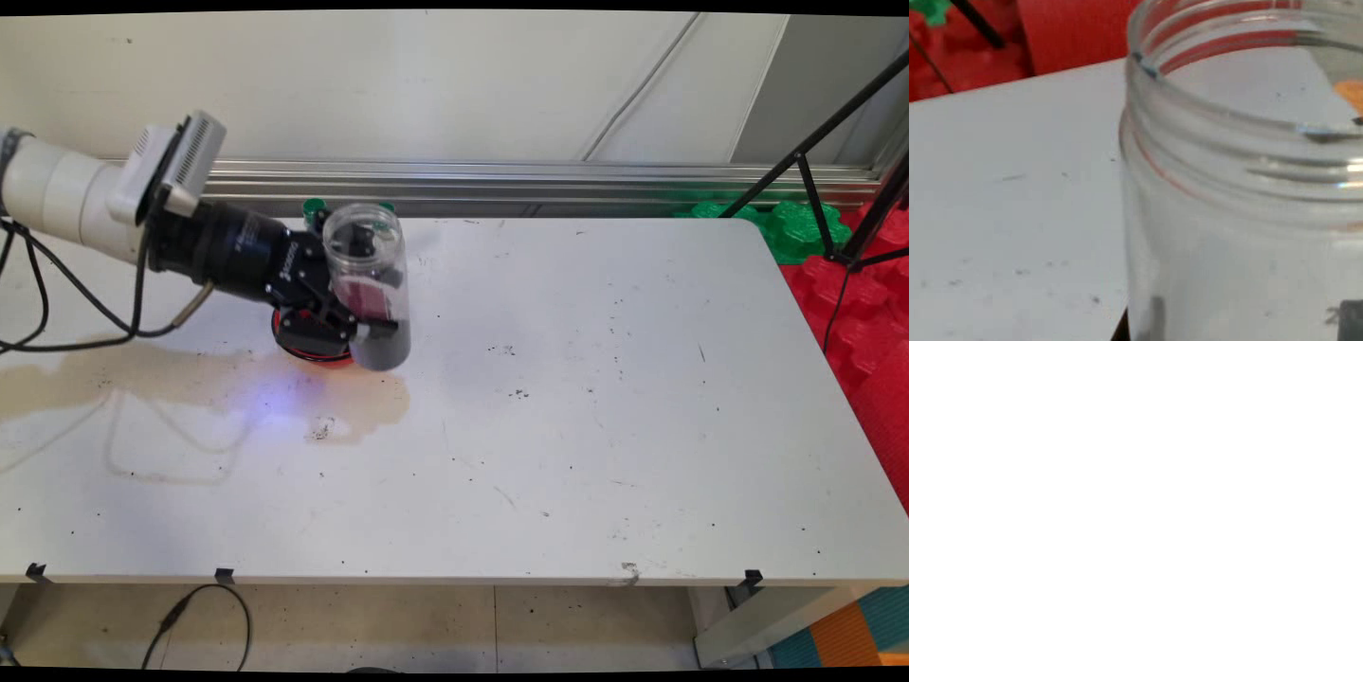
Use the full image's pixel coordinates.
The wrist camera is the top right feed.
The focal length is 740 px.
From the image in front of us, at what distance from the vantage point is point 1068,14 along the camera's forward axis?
2.638 feet

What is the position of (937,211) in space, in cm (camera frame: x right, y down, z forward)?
(-16.8, 3.5, 62.7)

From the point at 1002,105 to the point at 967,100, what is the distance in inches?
1.71

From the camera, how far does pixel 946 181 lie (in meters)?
0.659

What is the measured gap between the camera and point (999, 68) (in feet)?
3.000

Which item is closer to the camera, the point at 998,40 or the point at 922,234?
the point at 922,234

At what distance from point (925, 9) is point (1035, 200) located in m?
0.650

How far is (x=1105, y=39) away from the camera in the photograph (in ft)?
2.703

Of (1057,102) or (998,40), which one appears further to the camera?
(998,40)

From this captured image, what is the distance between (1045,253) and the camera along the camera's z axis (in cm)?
56.4

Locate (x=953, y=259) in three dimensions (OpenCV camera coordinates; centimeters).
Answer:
(-14.2, 6.9, 57.4)

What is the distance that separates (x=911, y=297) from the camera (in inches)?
21.61

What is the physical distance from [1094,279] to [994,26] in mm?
563

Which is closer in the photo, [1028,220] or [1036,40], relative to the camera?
[1028,220]

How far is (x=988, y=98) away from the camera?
761 mm

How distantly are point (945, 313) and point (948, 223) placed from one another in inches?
4.02

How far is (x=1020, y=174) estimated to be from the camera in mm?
648
